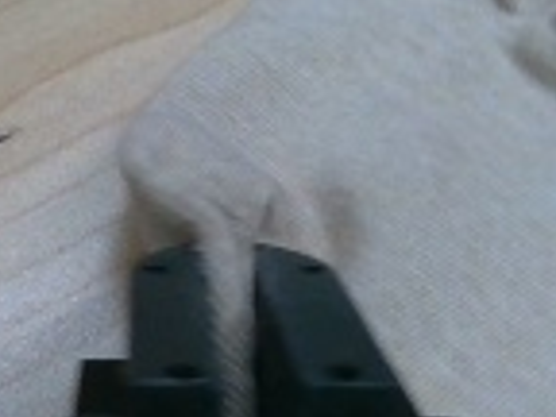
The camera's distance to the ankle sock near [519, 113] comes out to 13.6 centimeters.
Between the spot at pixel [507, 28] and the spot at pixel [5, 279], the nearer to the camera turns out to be the spot at pixel [5, 279].
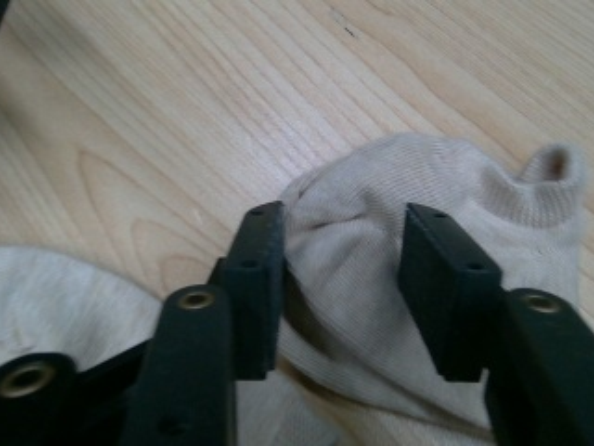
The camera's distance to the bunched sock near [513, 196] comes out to 10.3 centimeters.
